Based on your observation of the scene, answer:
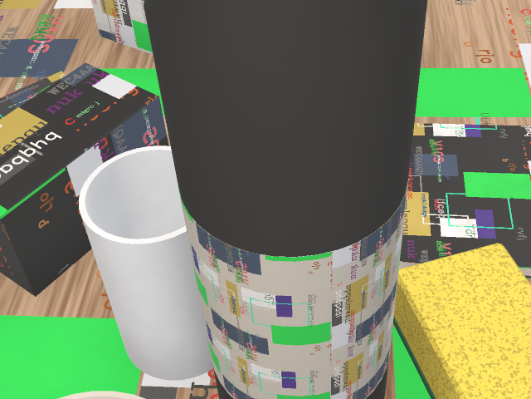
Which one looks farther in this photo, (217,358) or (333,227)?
(217,358)

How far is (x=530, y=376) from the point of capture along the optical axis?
34.7cm

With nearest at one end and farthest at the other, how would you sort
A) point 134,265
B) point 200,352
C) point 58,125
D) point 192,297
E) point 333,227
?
point 333,227 < point 134,265 < point 192,297 < point 200,352 < point 58,125

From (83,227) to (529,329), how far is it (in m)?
0.262

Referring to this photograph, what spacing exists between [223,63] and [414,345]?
0.236 metres

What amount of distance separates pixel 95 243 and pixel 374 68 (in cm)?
17.8

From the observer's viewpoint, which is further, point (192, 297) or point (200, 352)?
point (200, 352)

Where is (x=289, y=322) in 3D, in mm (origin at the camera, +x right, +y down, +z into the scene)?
(9, 47, 283)

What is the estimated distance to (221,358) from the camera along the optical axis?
12.99 inches

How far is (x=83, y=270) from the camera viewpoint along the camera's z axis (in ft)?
1.514

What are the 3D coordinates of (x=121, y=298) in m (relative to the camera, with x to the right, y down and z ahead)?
(-0.069, 0.048, 0.361)

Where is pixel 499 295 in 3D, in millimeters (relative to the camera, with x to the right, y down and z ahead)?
(119, 49, 381)

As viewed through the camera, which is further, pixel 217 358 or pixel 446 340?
pixel 446 340

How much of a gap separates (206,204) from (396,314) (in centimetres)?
19.1

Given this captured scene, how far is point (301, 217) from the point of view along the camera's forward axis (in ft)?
0.796

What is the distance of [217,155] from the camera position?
23.2 cm

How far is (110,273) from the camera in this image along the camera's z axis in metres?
0.350

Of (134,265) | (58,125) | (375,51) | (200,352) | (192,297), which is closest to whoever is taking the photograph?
(375,51)

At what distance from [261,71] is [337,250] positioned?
0.080 metres

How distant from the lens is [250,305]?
28.2cm

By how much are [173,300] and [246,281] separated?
9.2cm

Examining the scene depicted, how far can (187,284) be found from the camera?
1.152 feet

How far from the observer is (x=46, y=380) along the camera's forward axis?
0.407 metres
